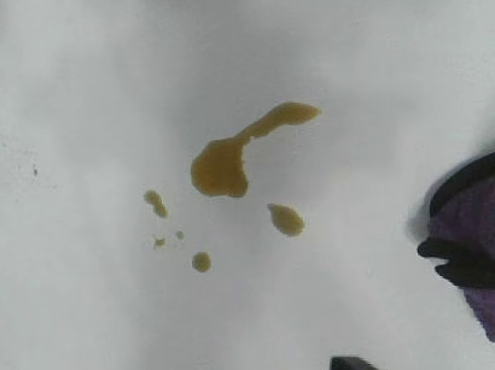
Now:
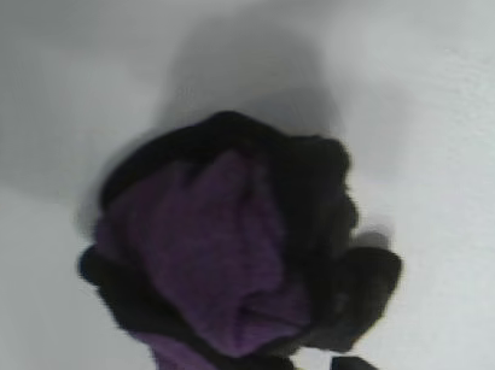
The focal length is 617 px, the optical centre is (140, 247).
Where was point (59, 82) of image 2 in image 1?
[397, 131]
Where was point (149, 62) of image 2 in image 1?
[468, 110]
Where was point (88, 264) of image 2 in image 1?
[429, 247]
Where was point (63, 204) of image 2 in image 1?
[394, 217]
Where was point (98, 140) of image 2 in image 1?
[425, 168]
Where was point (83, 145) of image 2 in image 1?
[413, 172]
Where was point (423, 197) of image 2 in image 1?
out of view
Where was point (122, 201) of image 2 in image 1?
[450, 205]
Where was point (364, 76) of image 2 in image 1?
out of view
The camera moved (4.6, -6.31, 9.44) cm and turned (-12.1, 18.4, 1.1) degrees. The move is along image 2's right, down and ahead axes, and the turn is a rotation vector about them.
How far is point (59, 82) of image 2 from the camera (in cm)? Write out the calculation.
Same point in image 1: (397, 131)
Lens distortion: small
With the camera's turn undone = (397, 131) rotated by (12.1, -18.4, -1.1) degrees = (190, -1)
Disparity in x = 190 - 59 = 131 px
Pixels from centre = 190 - 140 = 50 px
Depth = (focal length × move right - pixels from centre × move ahead) / disparity = (617 × 4.6 - 50 × 9.44) / 131 = (2838.2 - 472) / 131 = 2366.2 / 131 = 18.1 cm
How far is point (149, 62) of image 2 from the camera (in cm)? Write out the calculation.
Same point in image 1: (468, 110)
Lens distortion: small
With the camera's turn undone = (468, 110) rotated by (12.1, -18.4, -1.1) degrees = (254, -17)
Disparity in x = 254 - 149 = 105 px
Pixels from centre = 254 - 140 = 114 px
Depth = (focal length × move right - pixels from centre × move ahead) / disparity = (617 × 4.6 - 114 × 9.44) / 105 = (2838.2 - 1076.16) / 105 = 1762.04 / 105 = 16.8 cm
